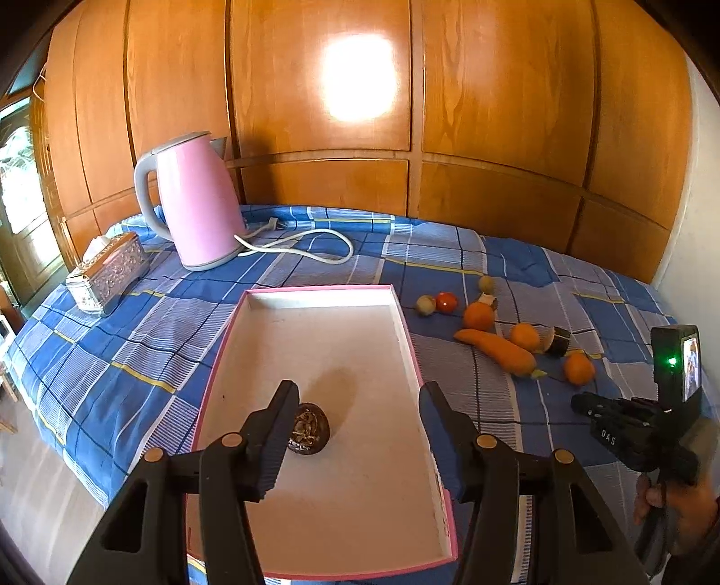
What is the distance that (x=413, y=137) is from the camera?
17.40 inches

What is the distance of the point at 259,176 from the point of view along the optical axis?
0.53 metres

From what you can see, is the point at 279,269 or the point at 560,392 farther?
the point at 279,269

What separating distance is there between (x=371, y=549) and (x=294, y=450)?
0.322 feet

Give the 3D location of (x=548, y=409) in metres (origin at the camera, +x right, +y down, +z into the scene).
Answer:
(0.200, 0.101, 0.226)

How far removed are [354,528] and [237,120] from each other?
0.69 m

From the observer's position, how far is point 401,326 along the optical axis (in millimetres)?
288

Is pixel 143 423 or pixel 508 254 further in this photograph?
pixel 508 254

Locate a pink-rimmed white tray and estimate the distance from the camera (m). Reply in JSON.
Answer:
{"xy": [360, 345], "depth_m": 0.298}

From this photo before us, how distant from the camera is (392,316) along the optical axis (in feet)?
1.09

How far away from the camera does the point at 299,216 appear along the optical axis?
0.56 metres

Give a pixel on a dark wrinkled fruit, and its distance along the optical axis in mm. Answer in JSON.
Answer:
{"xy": [311, 430], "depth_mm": 197}

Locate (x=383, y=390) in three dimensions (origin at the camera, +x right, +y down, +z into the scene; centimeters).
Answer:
(2.4, 7.3, 25.4)

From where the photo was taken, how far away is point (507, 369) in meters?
0.27

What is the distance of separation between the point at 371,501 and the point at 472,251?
41.0 cm

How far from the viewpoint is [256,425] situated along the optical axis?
0.268 ft

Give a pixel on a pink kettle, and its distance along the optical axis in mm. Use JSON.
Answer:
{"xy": [198, 203], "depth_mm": 376}

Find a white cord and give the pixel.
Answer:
(350, 248)

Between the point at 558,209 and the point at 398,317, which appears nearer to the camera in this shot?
the point at 398,317

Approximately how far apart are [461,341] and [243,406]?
0.25m

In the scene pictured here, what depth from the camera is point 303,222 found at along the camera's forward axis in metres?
0.57

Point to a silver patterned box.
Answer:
(108,275)
